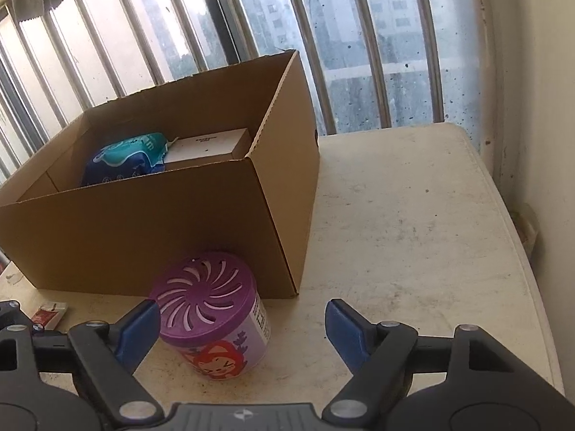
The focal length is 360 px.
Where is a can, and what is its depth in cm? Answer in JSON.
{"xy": [213, 313], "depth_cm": 16.5}
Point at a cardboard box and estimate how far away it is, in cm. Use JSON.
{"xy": [105, 237], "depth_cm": 22.5}
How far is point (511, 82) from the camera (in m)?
0.52
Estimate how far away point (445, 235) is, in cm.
21.5
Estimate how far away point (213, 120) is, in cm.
37.2
